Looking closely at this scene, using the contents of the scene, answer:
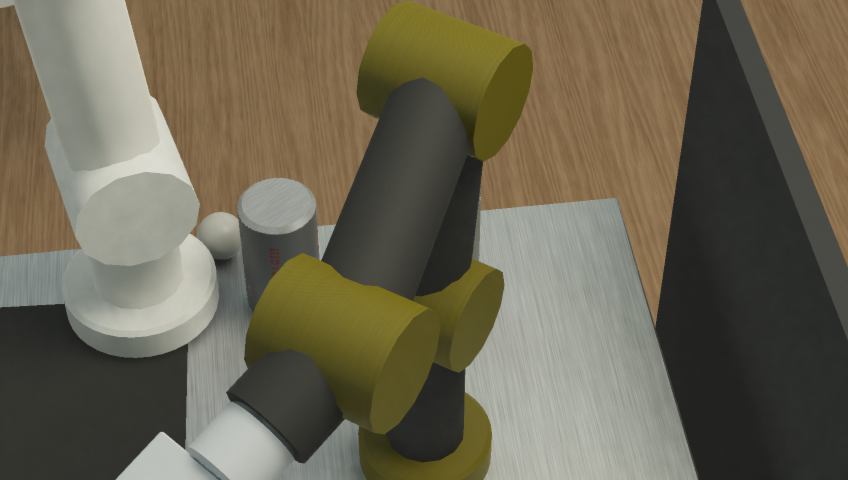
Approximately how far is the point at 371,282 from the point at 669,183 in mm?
1695

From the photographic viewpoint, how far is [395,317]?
103.4 cm

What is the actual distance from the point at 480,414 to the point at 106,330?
1.074 feet

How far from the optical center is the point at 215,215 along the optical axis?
1578 millimetres

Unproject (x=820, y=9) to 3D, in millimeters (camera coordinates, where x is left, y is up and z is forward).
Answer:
(-672, 390, 2990)

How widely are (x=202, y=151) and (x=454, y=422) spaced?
1.450 meters

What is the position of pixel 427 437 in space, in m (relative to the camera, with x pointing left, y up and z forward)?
(-0.003, -0.154, 1.377)

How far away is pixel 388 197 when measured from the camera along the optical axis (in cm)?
109.3

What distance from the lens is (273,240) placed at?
4.799 ft

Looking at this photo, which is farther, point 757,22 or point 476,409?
point 757,22

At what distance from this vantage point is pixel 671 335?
68.77 inches

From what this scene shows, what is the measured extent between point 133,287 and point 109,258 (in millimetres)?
65

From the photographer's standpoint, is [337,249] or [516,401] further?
[516,401]

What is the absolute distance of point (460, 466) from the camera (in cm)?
139.7

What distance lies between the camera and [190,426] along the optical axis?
1468mm

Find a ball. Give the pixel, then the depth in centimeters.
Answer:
(220, 235), 156.7 centimeters

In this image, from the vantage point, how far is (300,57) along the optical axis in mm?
2906
